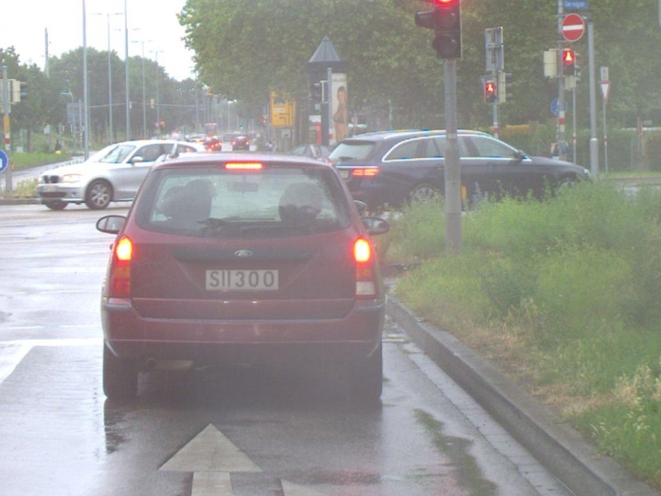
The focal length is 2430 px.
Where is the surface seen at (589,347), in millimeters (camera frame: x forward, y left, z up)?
(14482, -1536, -586)

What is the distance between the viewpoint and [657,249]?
1460 cm

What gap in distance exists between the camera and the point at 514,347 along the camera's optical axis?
16.7m

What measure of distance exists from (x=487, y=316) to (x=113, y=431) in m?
4.94

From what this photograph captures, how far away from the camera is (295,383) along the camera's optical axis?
47.7 ft

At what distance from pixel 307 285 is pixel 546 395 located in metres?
1.48

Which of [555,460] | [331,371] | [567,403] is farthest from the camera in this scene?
[331,371]

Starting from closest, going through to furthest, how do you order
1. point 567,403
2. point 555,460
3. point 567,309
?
point 555,460 < point 567,403 < point 567,309

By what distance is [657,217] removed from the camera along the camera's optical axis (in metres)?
14.6

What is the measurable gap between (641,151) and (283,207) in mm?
2209

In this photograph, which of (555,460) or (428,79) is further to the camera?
(428,79)

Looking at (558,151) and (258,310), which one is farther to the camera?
(558,151)

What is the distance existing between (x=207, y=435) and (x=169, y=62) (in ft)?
8.65

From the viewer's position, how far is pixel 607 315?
14.7 m

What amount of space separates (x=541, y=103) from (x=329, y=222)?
1.46 m

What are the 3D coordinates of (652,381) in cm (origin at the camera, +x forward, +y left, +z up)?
(1358, -179, -74)

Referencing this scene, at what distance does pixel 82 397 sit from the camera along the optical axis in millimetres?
13852

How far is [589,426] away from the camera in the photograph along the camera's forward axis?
1206cm

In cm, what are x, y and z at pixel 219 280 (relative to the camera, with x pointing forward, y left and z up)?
(1374, 63, -18)

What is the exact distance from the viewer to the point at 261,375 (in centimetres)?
1451

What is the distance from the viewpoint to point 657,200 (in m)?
14.6

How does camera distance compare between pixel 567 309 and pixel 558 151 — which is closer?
pixel 558 151

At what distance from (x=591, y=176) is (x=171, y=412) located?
291 centimetres
